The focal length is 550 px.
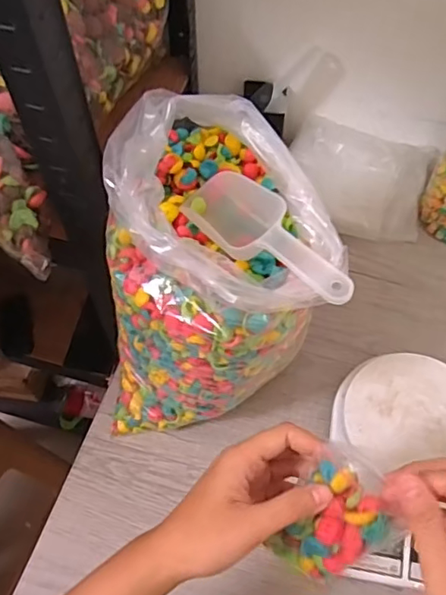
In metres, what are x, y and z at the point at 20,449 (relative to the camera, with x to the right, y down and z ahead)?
(-0.450, 0.339, 1.208)

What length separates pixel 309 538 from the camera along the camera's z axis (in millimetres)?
326

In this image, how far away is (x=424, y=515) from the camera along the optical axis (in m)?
0.273

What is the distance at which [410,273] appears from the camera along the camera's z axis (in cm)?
65.0

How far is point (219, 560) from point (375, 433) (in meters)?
0.254

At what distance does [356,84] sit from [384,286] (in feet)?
0.866

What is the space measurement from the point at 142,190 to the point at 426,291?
40.6cm

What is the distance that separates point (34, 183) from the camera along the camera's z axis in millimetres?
489

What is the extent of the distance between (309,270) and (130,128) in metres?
0.168

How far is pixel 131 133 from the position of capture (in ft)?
1.330

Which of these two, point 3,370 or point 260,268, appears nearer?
point 260,268

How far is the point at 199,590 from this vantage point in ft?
1.534

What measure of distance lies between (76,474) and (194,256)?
29.3 centimetres

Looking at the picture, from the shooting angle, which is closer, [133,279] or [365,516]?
[365,516]

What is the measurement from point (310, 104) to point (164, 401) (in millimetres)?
437

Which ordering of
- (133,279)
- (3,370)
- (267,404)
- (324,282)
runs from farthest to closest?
(3,370) → (267,404) → (133,279) → (324,282)

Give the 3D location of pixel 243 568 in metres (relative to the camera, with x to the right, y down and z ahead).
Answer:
(0.018, 0.241, 0.474)

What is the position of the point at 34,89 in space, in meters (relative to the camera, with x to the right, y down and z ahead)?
(-0.136, -0.150, 0.407)

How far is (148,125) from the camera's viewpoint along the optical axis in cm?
40.7

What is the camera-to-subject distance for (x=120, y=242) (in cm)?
40.9

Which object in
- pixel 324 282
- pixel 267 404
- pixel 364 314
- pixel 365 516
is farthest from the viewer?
pixel 364 314

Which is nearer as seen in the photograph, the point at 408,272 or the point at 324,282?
the point at 324,282

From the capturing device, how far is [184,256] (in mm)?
353
